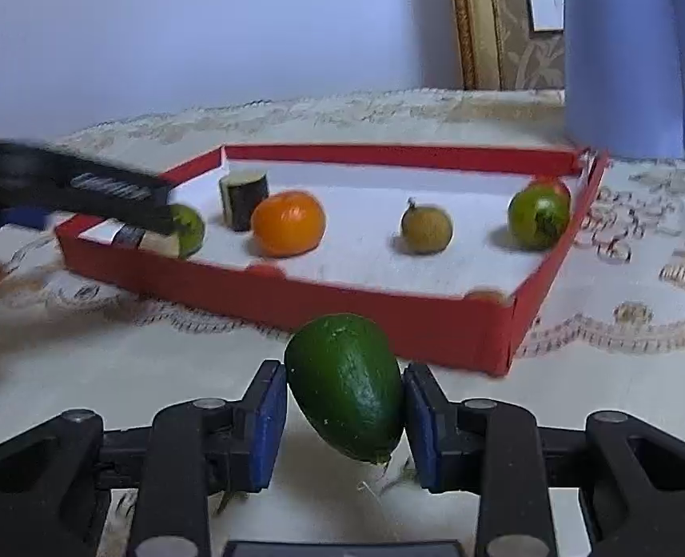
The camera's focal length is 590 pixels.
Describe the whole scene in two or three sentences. A black gripper with blue pads holds a dark green, oval fruit or vegetable above a table with a pale patterned cloth. Behind it is a shallow white box with red sides, holding an orange fruit, a small brownish round fruit, green round fruits and other pieces of produce. Another dark mechanical arm or gripper reaches in from the left, and a light blue object stands at the right in the background.
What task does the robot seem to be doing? Picking up or placing produce
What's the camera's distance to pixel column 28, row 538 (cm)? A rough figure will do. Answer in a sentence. Pixel column 28, row 538 has a depth from the camera of 6 cm.
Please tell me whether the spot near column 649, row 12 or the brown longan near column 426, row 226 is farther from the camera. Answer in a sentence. Depth comparison of the spot near column 649, row 12 and the brown longan near column 426, row 226: the farther is the spot near column 649, row 12.
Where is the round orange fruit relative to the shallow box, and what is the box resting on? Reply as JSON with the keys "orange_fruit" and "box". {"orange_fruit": "in the box", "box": "on the tablecloth"}
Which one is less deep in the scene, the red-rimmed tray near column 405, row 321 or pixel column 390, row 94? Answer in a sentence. Between pixel column 390, row 94 and the red-rimmed tray near column 405, row 321, the nearer to the camera turns out to be the red-rimmed tray near column 405, row 321.
